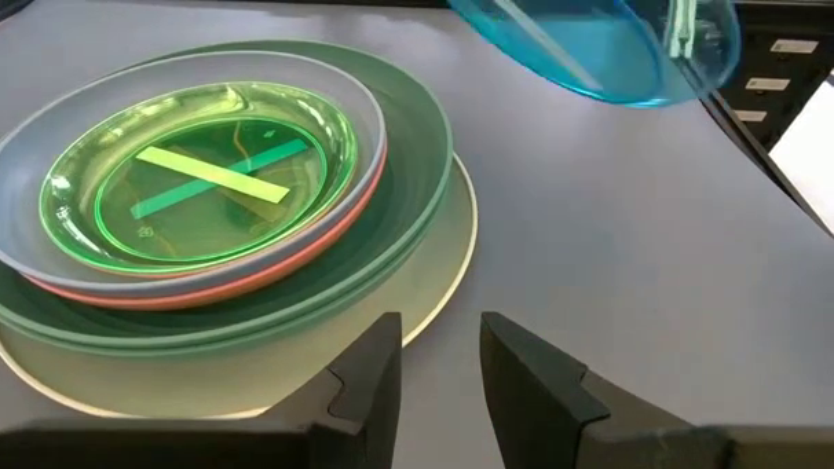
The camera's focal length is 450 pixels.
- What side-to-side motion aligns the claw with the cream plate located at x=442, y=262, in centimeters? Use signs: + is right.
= +1.3
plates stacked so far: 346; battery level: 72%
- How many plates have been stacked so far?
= 346 plates
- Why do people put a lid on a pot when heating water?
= A lid keeps heat and steam in, so the water boils sooner.
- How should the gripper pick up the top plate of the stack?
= Pinch it gently by the rim and lift it slowly so the plates below stay put.
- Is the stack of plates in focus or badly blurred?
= Mostly in focus
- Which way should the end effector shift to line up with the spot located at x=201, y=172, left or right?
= left
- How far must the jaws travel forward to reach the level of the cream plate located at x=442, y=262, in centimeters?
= 12.4
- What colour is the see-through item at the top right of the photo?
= Bright blue
